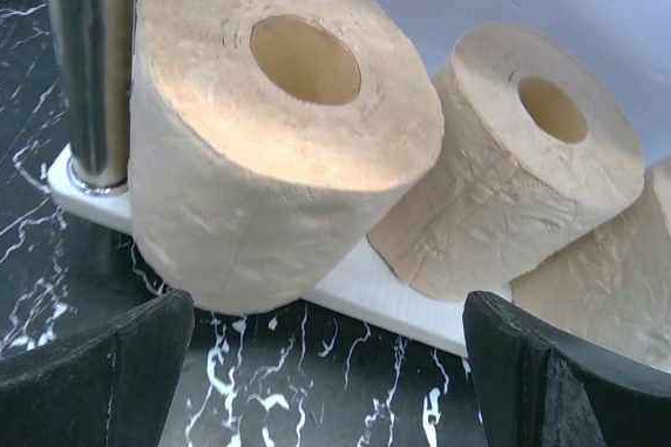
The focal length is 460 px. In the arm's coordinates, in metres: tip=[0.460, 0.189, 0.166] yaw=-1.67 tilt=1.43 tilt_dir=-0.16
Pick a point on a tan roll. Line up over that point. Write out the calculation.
Tan roll: at (541, 161)
Where the gripper would land: (242, 398)
Offset right in the image ~ 0.084 m
Offset up in the image ~ 0.065 m
Image right, in the arm's axes = (cos(yaw), sin(yaw)) = (cos(-1.67), sin(-1.67)) = (-0.099, -0.995)
Image up, in the arm's axes = (-sin(yaw), cos(yaw)) = (0.995, -0.099)
Move = offset right * image right + offset up * image up = 0.084 * (-0.099, -0.995) + 0.065 * (0.995, -0.099) = (0.056, -0.090) m
Goal = tip + move = (0.460, 0.189) + (0.056, -0.090) = (0.516, 0.099) m
Length of the move = sqrt(0.056**2 + (-0.090)**2) = 0.106 m
Already lined up (within 0.02 m)? 0.106 >= 0.02, so no
